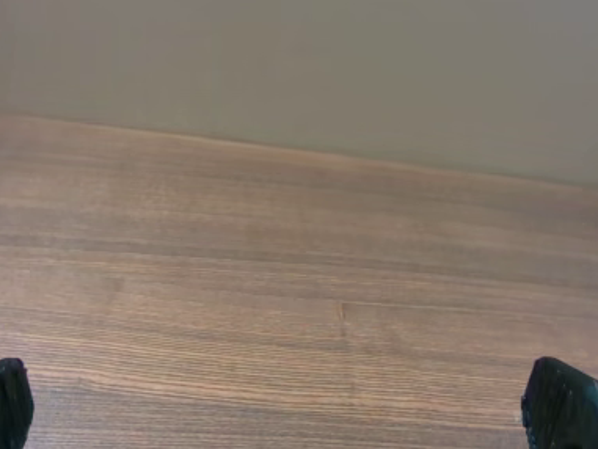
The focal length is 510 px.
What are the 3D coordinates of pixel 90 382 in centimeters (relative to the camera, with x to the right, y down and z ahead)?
(-12.2, 9.2, 29.5)

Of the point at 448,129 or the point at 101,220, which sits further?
the point at 448,129

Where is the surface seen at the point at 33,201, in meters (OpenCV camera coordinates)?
(-0.236, -0.020, 0.443)

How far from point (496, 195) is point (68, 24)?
0.523 meters

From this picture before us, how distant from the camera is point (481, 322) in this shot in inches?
15.71

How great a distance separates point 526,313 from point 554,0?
1.163 ft

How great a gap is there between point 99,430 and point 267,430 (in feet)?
0.296

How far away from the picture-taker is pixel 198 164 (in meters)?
0.552

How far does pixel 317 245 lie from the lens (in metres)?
0.453

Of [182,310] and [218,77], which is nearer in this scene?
[182,310]

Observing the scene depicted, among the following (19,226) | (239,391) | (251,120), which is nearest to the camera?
(239,391)

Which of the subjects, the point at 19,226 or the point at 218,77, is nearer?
the point at 19,226

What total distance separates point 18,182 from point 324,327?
1.041ft

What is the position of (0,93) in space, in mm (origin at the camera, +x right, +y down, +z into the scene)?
(-350, -154, 577)

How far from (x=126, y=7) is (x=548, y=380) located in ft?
1.848

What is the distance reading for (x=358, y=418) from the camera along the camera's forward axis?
305 millimetres

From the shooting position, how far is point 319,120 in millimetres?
614

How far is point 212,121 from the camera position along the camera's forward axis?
60.8cm

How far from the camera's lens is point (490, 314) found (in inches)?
16.09

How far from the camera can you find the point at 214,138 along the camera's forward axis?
0.615m

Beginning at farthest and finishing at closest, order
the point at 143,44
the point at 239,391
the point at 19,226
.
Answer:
the point at 143,44
the point at 19,226
the point at 239,391

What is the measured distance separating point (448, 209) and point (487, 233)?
0.050m

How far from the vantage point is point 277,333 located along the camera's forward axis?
13.92 inches
